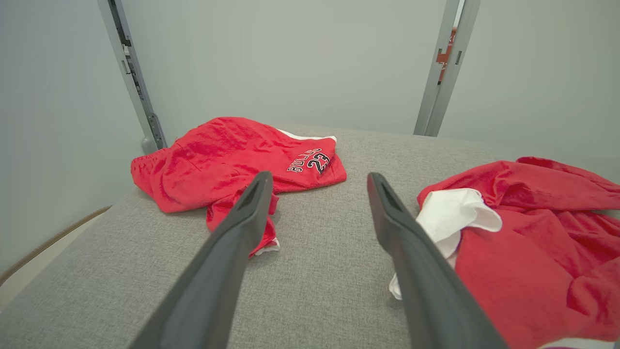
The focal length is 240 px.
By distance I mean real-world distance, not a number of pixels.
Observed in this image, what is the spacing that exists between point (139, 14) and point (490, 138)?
1165mm

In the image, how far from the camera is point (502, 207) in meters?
0.255

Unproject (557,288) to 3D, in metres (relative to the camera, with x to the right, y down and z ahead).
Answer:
(0.169, 0.083, 0.149)

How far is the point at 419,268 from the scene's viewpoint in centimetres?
6.3

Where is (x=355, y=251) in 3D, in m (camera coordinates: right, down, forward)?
(0.045, 0.083, 0.230)

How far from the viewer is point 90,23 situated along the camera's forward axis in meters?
0.493

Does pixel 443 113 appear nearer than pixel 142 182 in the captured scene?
No

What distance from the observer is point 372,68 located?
682 millimetres

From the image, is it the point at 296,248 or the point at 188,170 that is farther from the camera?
the point at 188,170

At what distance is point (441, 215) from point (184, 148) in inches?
12.47

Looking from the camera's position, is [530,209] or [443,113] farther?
[443,113]

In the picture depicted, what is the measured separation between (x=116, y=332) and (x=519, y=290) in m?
0.295

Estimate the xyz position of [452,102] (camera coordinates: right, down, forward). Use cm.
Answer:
(42.3, -19.1, 69.0)

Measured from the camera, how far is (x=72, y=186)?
515 mm

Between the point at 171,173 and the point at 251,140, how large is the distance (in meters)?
0.131

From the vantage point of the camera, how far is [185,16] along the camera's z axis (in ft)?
2.280

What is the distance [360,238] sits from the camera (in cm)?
24.2

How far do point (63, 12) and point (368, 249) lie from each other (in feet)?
2.338

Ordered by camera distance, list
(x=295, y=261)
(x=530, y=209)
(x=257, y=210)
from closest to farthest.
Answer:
(x=257, y=210) < (x=295, y=261) < (x=530, y=209)

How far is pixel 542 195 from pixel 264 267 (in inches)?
11.92

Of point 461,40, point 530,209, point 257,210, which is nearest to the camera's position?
point 257,210

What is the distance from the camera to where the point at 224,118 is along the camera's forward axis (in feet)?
1.288

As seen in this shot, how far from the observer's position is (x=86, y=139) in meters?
0.530
